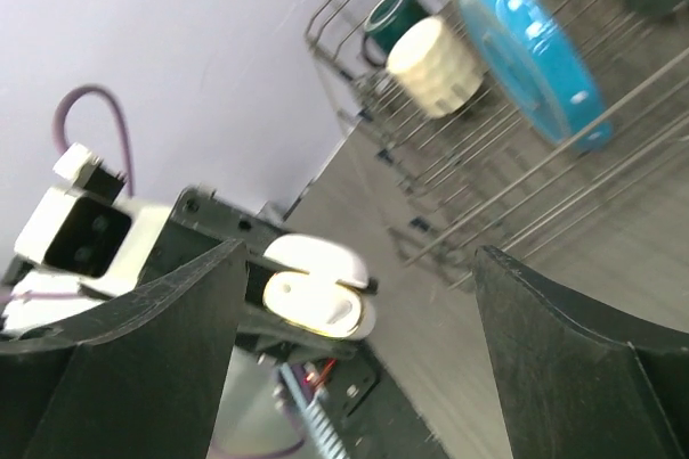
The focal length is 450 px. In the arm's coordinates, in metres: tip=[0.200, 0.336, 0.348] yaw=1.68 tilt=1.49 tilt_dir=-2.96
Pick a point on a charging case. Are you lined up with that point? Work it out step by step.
Charging case: pixel (327, 309)
Spot straight below the gripper: (619, 396)
Offset right in the image ≈ -0.047 m
Offset up in the image ≈ 0.001 m
Image right, in the arm's axes = (cos(yaw), sin(yaw)) = (cos(1.68), sin(1.68)) = (-0.109, 0.994)
Image up, in the arm's axes = (-sin(yaw), cos(yaw)) = (-0.994, -0.109)
Move = offset right × image right + offset up × image up = -0.047 × (-0.109, 0.994) + 0.001 × (-0.994, -0.109) = (0.004, -0.047) m
Target = tip + move = (0.200, 0.336) + (0.004, -0.047) = (0.204, 0.289) m
Distance to move = √(0.004² + (-0.047)²) = 0.047 m
Lined up (within 0.02 m)? 0.047 ≥ 0.02, so no
